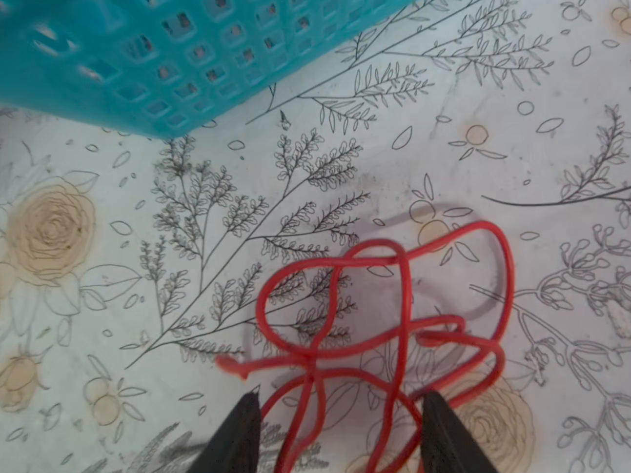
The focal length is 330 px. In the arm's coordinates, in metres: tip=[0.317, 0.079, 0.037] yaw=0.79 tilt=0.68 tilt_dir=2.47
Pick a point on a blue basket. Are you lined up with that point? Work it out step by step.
Blue basket: pixel (128, 35)
Spot straight below the gripper: (344, 389)
Error right in the image: about -0.042 m
Error up in the image: about 0.084 m
Image right, in the arm's axes = (cos(yaw), sin(yaw)) = (cos(0.79), sin(0.79)) = (0.704, 0.710)
Image up, in the arm's axes = (-sin(yaw), cos(yaw)) = (-0.710, 0.704)
Move = error right * image right + error up * image up = -0.042 * (0.704, 0.710) + 0.084 * (-0.710, 0.704) = (-0.089, 0.029) m
Goal = tip + move = (0.317, 0.079) + (-0.089, 0.029) = (0.228, 0.108) m
Distance to move = sqrt((-0.089)^2 + 0.029^2) = 0.094 m
Lined up (within 0.02 m)? 0.094 >= 0.02, so no
